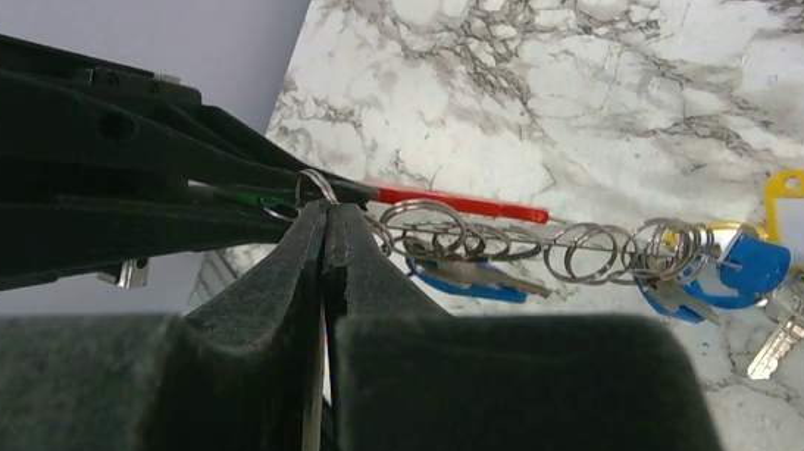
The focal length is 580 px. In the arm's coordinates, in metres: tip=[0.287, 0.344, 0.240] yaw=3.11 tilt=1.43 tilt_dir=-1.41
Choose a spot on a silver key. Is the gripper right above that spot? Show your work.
Silver key: at (800, 297)
Where the gripper would land: (423, 234)
Gap right in the image ≈ 0.034 m
Gap up in the image ≈ -0.003 m
Image right, in the arm's axes = (cos(yaw), sin(yaw)) = (cos(3.11), sin(3.11)) = (-1.000, 0.032)
Image up, in the arm's axes = (-sin(yaw), cos(yaw)) = (-0.032, -1.000)
Move = gap right × image right + gap up × image up = 0.034 × (-1.000, 0.032) + (-0.003) × (-0.032, -1.000) = (-0.034, 0.004) m
New position = tip + move = (0.287, 0.344) + (-0.034, 0.004) = (0.253, 0.348) m
Distance to move = √((-0.034)² + 0.004²) = 0.034 m
Lined up (within 0.02 m)? 0.034 ≥ 0.02, so no
